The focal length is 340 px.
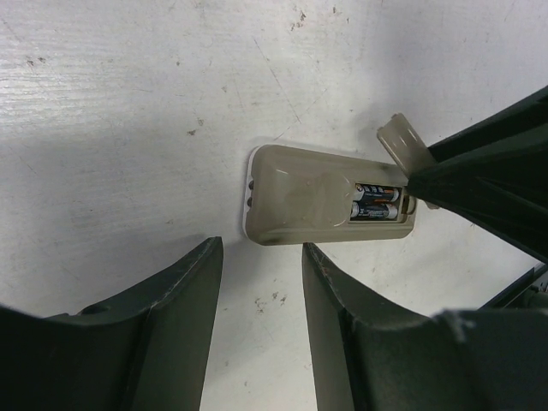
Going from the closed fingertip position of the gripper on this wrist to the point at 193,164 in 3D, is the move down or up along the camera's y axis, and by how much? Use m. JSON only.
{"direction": "up", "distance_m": 0.037}

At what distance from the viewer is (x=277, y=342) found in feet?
0.656

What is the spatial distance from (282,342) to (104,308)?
14.6cm

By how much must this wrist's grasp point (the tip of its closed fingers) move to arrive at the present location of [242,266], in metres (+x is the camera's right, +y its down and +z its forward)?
(-0.010, 0.013, 0.026)

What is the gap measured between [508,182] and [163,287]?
151 mm

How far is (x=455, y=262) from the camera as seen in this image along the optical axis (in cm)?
31.8

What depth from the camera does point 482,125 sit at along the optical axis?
6.81 inches

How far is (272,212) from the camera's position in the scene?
0.519 ft

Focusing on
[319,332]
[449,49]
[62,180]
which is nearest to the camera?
[319,332]

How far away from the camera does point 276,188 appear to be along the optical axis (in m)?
0.156

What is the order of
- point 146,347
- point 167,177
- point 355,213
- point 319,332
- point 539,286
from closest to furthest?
point 146,347 → point 319,332 → point 167,177 → point 355,213 → point 539,286

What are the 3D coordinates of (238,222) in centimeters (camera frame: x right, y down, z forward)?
(-1.7, 0.6, 16.9)

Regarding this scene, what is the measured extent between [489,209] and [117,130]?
17.2cm

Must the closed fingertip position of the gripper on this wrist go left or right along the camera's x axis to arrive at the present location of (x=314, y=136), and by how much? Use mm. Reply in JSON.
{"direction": "right", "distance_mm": 29}

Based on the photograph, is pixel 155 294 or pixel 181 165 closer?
pixel 155 294

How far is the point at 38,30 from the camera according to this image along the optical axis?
11.1 centimetres

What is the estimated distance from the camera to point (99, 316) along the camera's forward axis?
6.6 centimetres

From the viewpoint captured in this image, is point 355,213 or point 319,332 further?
point 355,213

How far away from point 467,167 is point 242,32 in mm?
122

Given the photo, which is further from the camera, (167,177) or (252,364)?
(252,364)

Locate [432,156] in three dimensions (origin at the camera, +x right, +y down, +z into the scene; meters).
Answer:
(0.093, -0.031, 0.193)

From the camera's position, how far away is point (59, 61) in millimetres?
115

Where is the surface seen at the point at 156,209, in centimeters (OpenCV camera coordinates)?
(-5.0, 0.0, 14.4)

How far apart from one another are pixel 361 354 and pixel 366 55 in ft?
0.637

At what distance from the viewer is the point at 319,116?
18.8cm

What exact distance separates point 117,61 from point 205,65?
0.036 m

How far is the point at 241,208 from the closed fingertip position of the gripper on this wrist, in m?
0.028
